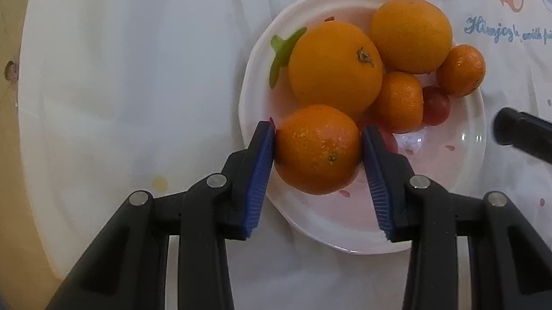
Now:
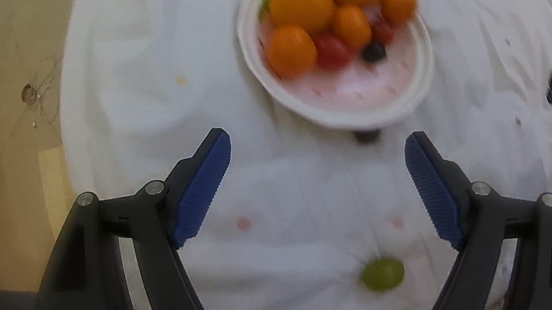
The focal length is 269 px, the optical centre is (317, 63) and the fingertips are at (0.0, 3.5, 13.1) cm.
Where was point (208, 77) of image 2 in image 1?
[196, 178]
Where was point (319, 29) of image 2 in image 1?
[359, 111]
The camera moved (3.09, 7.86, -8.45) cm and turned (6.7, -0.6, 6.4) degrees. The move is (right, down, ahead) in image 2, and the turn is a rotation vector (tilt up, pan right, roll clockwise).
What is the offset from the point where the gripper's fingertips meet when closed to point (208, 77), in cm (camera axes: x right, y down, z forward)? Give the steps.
Match in image 1: (196, 178)
Lens distortion: too large to triangulate
Depth by eye ≈ 20.7 cm
Right of the camera ≈ -8.9 cm
Down from the camera ≈ 1.2 cm
From the fingertips = (right, down, depth) − fingertips = (-8.9, 1.2, 20.7) − (0.0, 3.5, 13.1) = (-8.9, -2.3, 7.6) cm
Would the fingertips close on that exact spot? no
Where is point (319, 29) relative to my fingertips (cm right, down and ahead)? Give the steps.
Match in image 1: (359, 111)
Lens distortion: small
Corrected for the turn = (359, 111) rotated by (-6.7, 0.6, -6.4) degrees = (370, 139)
Shift in y = 139 − 29 = 110 px
Pixels from centre = 139 − 63 = 76 px
Depth = (focal length × move down − pixels from centre × move ahead) ÷ shift = (269 × 7.86 − 76 × (-8.45)) ÷ 110 = (2114.34 − (-642.2)) ÷ 110 = 2756.54 ÷ 110 = 25.1 cm
Right of the camera = (x − centre x) × depth ÷ focal length = (319 − 317) × 25.1 ÷ 269 = 0.2 cm
Down from the camera = (y − centre y) × depth ÷ focal length = (29 − 63) × 25.1 ÷ 269 = -3.2 cm
From the fingertips = (right, down, depth) − fingertips = (0.2, -3.2, 25.1) − (0.0, 3.5, 13.1) = (0.2, -6.7, 12.0) cm
Would the fingertips close on that exact spot? no
